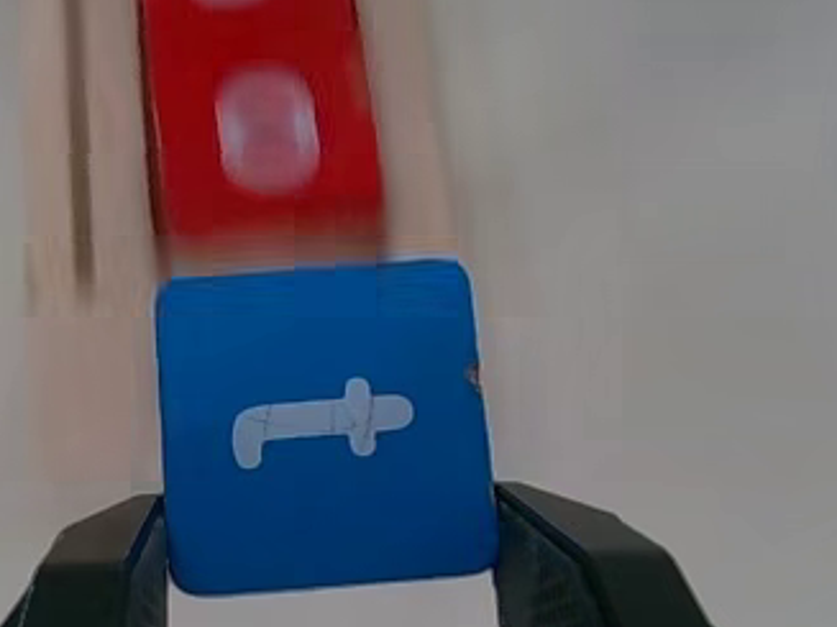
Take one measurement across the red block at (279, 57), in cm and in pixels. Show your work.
Real size ≈ 3.2 cm
Edge pixels: (147, 67), (362, 51)
Size in the image = √((362 - 147)² + (67 - 51)²) = 216 px
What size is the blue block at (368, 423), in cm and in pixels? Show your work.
Real size ≈ 3.0 cm
Edge pixels: (165, 440), (482, 414)
Size in the image = √((482 - 165)² + (440 - 414)²) = 318 px
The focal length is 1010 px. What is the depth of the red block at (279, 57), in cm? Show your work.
Distance = focal length · real size / size in the image = 1010 · 3.2 / 216 = 15.0 cm
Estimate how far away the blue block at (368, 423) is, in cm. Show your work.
Distance = focal length · real size / size in the image = 1010 · 3.0 / 318 = 9.5 cm
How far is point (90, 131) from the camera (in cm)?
16.2
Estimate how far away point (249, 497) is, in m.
0.096
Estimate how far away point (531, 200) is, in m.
0.160
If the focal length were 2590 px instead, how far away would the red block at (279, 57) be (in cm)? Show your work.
Distance = focal length · real size / size in the image = 2590 · 3.2 / 216 = 38.4 cm
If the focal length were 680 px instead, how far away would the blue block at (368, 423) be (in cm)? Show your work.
Distance = focal length · real size / size in the image = 680 · 3.0 / 318 = 6.4 cm
